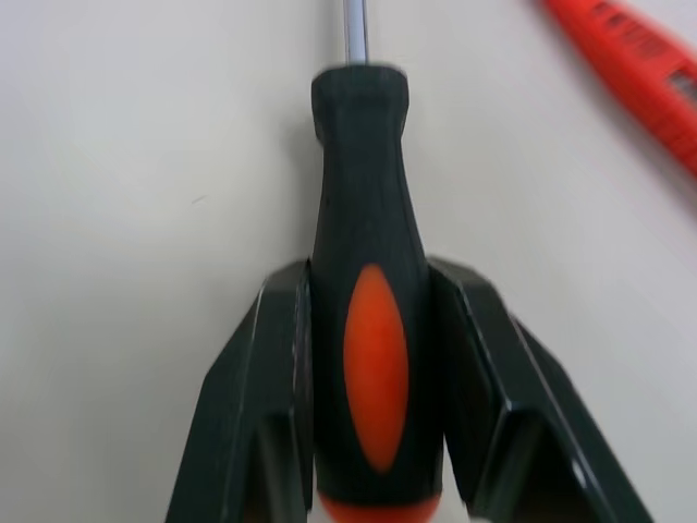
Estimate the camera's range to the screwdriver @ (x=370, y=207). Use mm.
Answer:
83mm
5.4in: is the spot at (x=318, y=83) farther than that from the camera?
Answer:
no
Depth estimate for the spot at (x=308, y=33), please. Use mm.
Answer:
120mm
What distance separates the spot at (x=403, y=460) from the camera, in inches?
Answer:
2.8in
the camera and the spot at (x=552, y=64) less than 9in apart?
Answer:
yes
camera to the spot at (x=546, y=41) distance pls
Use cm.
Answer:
12.1cm
